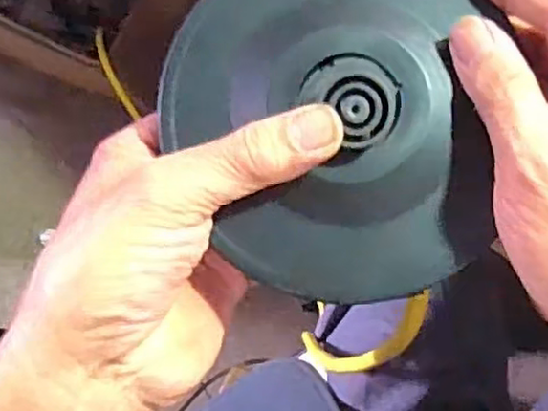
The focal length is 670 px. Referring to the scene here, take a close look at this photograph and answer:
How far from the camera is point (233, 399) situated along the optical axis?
0.519 metres

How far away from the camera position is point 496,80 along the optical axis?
0.224 metres

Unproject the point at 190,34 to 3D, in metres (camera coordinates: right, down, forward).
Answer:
(-0.031, -0.067, 0.253)

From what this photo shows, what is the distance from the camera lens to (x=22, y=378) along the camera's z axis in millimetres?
227

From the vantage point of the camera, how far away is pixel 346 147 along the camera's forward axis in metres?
0.236

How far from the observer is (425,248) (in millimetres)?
238

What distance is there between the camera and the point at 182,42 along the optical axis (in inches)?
9.94

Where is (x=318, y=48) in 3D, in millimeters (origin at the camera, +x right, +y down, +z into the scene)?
(18, -60, 242)

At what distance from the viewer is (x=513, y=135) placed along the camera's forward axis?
21.5 centimetres

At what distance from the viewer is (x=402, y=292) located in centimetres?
23.8

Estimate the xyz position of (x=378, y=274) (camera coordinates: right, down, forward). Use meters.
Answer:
(0.038, 0.023, 0.238)

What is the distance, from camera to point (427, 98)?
0.784 ft
